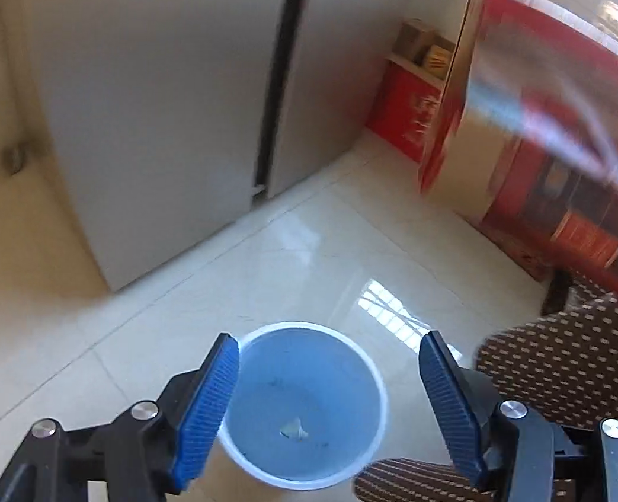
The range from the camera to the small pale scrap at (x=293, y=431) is 64 centimeters.
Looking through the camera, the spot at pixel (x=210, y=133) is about 65 centimeters away.
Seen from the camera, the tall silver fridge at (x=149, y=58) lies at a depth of 42 centimeters.
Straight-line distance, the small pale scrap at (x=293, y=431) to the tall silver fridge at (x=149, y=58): 67 centimeters.
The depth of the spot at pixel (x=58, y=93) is 35 centimeters.
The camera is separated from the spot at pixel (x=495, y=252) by 115 centimeters.
